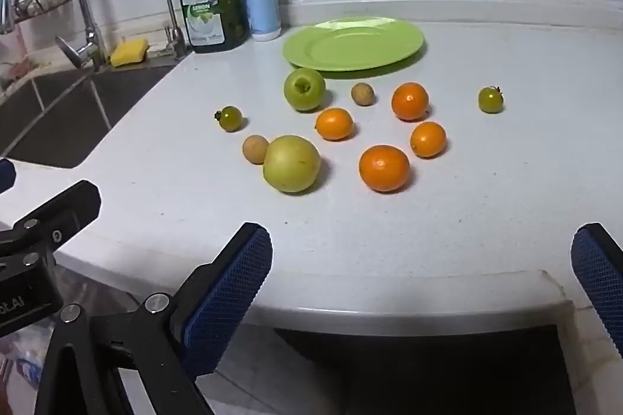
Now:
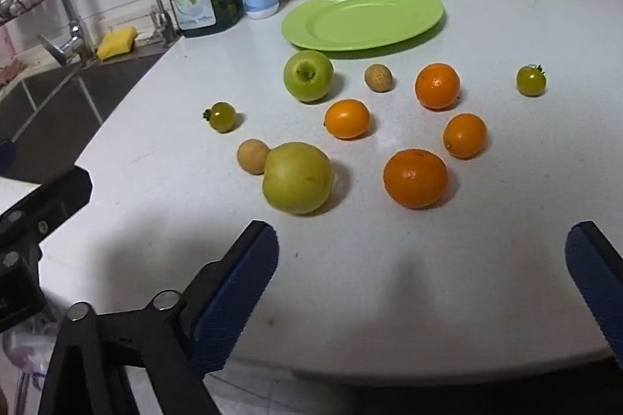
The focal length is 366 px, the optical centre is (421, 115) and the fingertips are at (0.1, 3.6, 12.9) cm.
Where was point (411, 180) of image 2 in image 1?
[380, 167]
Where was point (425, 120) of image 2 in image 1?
[398, 128]
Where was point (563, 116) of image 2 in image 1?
[518, 129]
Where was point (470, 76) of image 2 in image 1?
[438, 95]
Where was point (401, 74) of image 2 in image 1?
[382, 92]
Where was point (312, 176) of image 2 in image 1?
[304, 160]
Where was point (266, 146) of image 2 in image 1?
[266, 141]
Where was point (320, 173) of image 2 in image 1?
[310, 159]
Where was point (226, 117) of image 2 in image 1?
[233, 118]
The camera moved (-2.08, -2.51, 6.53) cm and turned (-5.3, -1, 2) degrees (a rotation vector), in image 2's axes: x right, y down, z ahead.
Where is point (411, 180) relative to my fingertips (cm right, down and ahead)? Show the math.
In image 1: (380, 167)
Lens distortion: small
Corrected for the turn = (380, 167) rotated by (5.3, 1, -2) degrees = (388, 134)
Disparity in y = 134 − 180 = -46 px
Pixels from centre = 134 − 115 = 19 px
Depth = (focal length × move down − pixels from centre × move ahead) / disparity = (366 × (-2.51) − 19 × 6.53) / (-46) = (-918.66 − 124.07) / (-46) = -1042.73 / (-46) = 22.7 cm
Right of the camera = (x − centre x) × depth / focal length = (411 − 421) × 22.7 / 366 = -0.6 cm
Down from the camera = (y − centre y) × depth / focal length = (180 − 115) × 22.7 / 366 = 4.0 cm
Offset = (right, down, depth) − fingertips = (-0.6, 4.0, 22.7) − (0.1, 3.6, 12.9) = (-0.7, 0.4, 9.8) cm
Would closing now pinch that exact spot? no
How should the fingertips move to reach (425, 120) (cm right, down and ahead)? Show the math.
In image 1: (398, 128)
Lens distortion: small
Corrected for the turn = (398, 128) rotated by (5.3, 1, -2) degrees = (404, 95)
Disparity in y = 95 − 120 = -25 px
Pixels from centre = 95 − 115 = -20 px
Depth = (focal length × move down − pixels from centre × move ahead) / disparity = (366 × (-2.51) − (-20) × 6.53) / (-25) = (-918.66 − (-130.6)) / (-25) = -788.06 / (-25) = 31.5 cm
Right of the camera = (x − centre x) × depth / focal length = (425 − 421) × 31.5 / 366 = 0.3 cm
Down from the camera = (y − centre y) × depth / focal length = (120 − 115) × 31.5 / 366 = 0.4 cm
Offset = (right, down, depth) − fingertips = (0.3, 0.4, 31.5) − (0.1, 3.6, 12.9) = (0.2, -3.2, 18.6) cm
Would closing now pinch that exact spot? no
